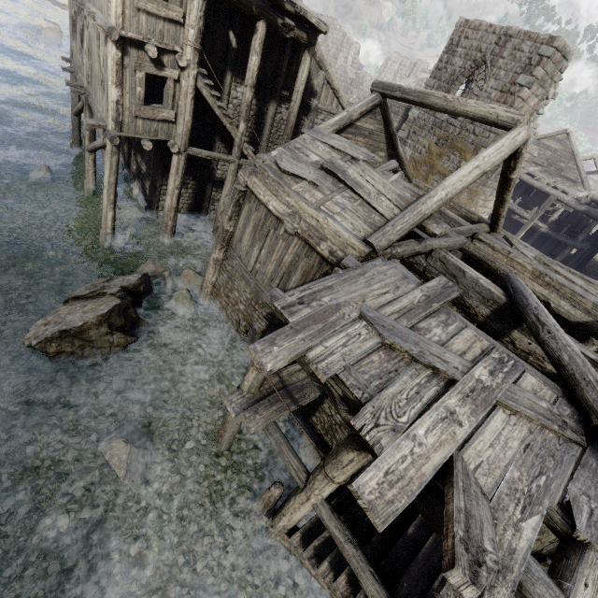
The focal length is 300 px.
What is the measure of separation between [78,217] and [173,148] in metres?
5.95

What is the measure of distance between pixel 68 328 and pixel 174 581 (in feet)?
19.6

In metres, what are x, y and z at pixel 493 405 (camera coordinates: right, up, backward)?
(2.62, -1.44, -4.03)

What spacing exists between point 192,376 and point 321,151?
7.62m

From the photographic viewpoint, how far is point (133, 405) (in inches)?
315

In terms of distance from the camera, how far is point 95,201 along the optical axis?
14.8 metres

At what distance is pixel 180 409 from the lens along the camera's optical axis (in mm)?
8273

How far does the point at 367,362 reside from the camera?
4.16 m

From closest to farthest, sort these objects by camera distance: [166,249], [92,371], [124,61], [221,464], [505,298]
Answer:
[505,298] → [221,464] → [92,371] → [124,61] → [166,249]

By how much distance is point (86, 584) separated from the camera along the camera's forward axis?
5.39 metres

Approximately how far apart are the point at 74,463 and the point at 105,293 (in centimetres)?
433

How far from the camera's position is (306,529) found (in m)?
6.03

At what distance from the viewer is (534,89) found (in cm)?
1484

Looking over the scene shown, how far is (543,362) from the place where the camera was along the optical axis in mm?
6328

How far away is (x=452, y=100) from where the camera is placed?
326 inches

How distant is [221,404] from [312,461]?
9.75 ft

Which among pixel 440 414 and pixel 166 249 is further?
pixel 166 249

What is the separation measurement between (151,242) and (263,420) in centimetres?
1093

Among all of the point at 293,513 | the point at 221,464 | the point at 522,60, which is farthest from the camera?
the point at 522,60

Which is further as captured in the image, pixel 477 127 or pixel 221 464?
pixel 477 127

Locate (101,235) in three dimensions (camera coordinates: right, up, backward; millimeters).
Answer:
(-8463, 2701, -12805)

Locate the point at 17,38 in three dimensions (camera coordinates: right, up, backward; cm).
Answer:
(-2874, 2654, -3050)
